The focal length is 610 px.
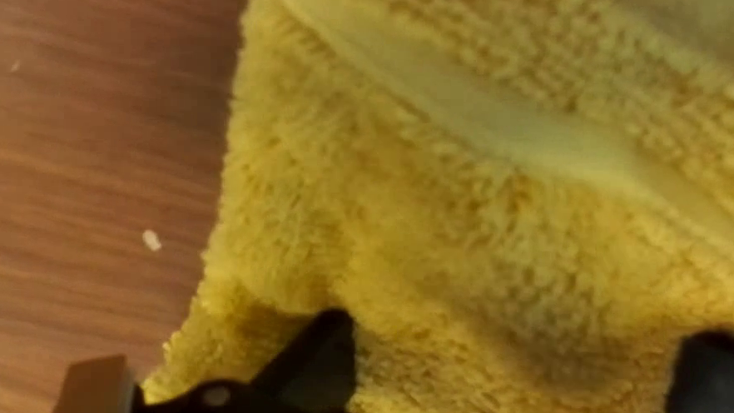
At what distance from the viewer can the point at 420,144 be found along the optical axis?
123mm

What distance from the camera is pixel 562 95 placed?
0.11 m

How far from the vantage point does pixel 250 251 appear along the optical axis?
0.14 meters

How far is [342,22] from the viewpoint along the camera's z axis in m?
0.12

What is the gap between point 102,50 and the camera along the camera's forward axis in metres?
0.14

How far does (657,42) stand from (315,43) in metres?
0.06

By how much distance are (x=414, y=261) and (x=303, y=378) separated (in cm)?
3.7

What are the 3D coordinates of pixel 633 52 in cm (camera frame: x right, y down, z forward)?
(4.7, -2.7, 10.7)

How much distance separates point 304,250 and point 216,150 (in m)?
0.03

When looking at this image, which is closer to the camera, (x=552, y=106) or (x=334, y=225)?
(x=552, y=106)

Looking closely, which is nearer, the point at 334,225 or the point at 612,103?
the point at 612,103

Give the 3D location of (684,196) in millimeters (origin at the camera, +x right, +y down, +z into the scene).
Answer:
(61, -2, 114)

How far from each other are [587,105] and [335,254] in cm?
6.2

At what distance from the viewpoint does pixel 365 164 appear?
0.13m

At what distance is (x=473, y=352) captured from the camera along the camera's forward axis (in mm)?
137

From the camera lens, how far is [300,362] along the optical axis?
0.11 metres

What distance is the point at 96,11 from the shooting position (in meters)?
0.13

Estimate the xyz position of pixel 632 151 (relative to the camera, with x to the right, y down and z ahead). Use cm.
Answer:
(5.1, -1.0, 11.4)

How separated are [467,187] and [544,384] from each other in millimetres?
51

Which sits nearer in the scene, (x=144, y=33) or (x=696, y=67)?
(x=696, y=67)

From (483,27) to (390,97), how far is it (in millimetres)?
23
